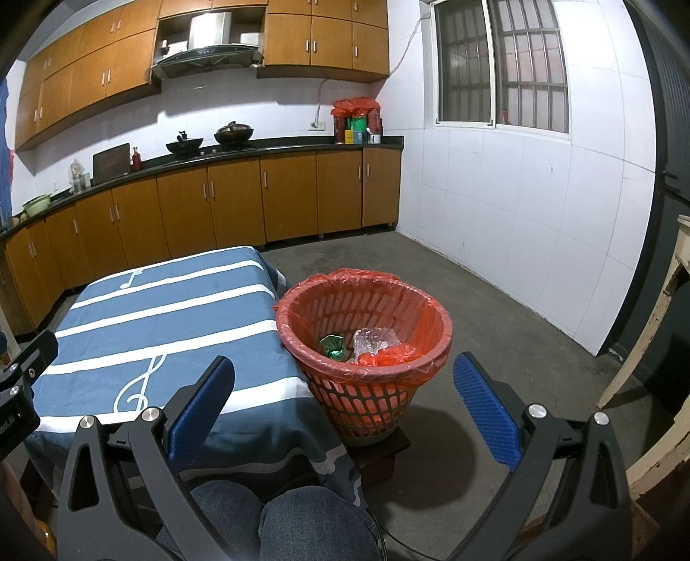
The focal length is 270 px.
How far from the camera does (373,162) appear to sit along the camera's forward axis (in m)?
2.015

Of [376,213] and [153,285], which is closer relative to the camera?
[153,285]

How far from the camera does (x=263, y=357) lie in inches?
13.43

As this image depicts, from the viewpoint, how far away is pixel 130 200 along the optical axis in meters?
1.334

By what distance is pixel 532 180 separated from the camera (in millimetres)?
1112

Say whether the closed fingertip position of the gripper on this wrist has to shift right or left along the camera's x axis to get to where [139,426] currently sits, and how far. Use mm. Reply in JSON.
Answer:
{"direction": "left", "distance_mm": 68}

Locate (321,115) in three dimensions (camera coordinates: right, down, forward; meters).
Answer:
(-0.215, -1.566, 2.168)

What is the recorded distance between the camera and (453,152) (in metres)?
1.586

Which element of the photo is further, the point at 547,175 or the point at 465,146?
the point at 465,146

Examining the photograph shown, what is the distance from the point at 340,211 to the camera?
209.2 centimetres

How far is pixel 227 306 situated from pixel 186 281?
6.74 inches

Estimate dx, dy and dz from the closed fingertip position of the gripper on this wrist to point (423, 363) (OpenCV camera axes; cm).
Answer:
(9.6, 6.5, 17.8)

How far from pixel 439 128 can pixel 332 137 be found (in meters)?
1.088

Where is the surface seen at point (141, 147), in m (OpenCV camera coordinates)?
(-1.745, -1.143, 1.569)

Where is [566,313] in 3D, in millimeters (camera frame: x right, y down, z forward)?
(1192, 180, 1056)

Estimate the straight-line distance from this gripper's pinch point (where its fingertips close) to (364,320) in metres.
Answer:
0.409

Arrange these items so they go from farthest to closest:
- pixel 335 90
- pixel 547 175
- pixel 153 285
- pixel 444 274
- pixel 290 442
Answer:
pixel 335 90
pixel 444 274
pixel 547 175
pixel 153 285
pixel 290 442

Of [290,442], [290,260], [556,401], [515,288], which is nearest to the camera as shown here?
[290,442]

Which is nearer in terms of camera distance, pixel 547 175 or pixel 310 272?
pixel 547 175

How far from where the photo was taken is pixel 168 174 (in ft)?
4.595

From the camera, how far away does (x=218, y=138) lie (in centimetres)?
165.1

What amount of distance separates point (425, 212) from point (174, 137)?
2226 mm

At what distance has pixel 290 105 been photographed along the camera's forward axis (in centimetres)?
201.0

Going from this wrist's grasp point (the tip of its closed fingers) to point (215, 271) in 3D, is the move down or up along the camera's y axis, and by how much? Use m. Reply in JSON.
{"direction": "up", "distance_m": 0.057}

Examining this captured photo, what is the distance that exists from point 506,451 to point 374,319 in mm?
468

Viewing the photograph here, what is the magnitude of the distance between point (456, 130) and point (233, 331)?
5.984 ft

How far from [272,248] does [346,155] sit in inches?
36.62
